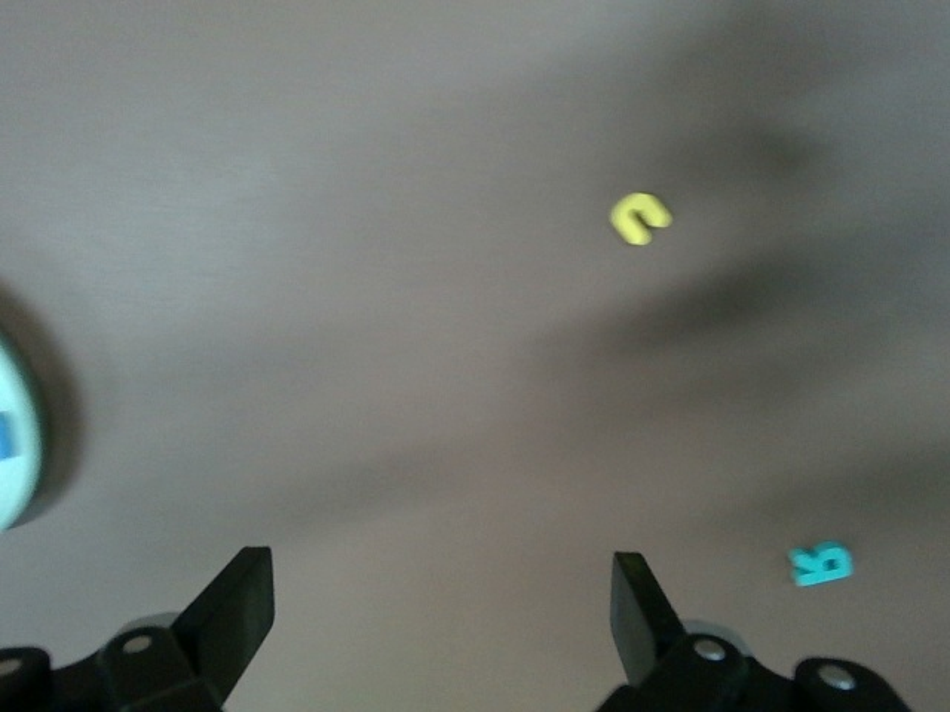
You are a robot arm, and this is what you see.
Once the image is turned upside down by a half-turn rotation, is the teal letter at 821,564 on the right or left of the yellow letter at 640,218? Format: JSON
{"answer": "left"}

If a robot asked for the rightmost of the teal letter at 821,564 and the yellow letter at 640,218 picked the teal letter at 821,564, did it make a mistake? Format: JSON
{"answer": "no"}

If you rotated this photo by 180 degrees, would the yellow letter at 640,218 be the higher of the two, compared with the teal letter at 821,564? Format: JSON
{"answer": "no"}

